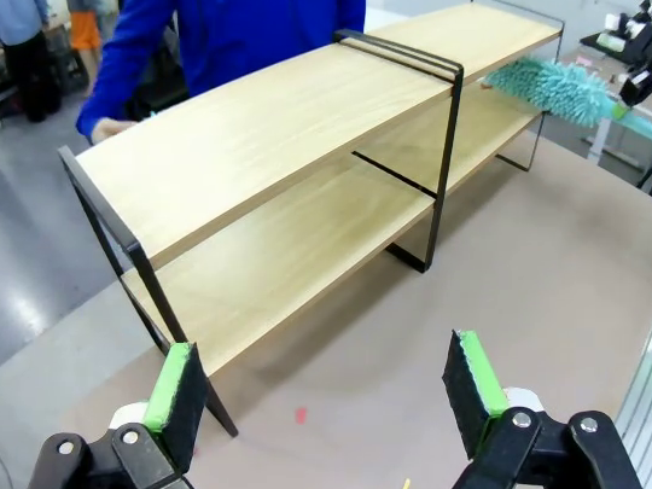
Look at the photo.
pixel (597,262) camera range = 718mm
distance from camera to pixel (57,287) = 1729mm
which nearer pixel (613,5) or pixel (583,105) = pixel (583,105)
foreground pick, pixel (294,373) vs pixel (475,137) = pixel (294,373)
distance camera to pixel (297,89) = 478mm
